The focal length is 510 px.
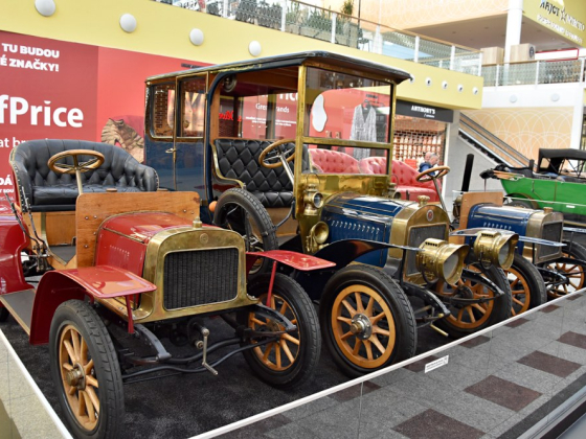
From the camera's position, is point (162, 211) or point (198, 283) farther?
point (162, 211)

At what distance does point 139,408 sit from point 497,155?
15.5 m

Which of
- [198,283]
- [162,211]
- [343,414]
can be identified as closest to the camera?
[343,414]

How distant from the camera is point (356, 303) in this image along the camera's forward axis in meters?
3.08

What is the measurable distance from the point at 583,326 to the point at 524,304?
1086 millimetres

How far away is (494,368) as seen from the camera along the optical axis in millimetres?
2300

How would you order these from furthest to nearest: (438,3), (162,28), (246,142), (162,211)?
1. (438,3)
2. (162,28)
3. (246,142)
4. (162,211)

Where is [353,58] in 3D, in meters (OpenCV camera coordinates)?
(0.41, -1.11, 3.50)

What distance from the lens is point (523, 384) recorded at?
2.45 metres

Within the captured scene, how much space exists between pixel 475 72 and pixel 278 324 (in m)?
13.2

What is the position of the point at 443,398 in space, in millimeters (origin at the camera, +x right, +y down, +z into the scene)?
(581, 694, 1987)

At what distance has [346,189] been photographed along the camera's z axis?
3909 mm

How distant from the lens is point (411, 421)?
6.00ft

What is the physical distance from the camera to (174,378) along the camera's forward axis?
298 centimetres

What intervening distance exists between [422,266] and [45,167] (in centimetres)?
312

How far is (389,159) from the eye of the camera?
13.6ft

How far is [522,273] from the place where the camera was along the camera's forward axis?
4.06 m

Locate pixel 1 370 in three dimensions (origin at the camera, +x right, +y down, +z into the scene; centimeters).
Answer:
(-105, 55, 183)

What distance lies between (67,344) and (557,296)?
415 cm

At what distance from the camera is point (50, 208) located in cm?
373

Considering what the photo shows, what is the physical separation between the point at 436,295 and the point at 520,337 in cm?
97

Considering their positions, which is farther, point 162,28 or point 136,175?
point 162,28

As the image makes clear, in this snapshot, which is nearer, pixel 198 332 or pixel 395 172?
pixel 198 332
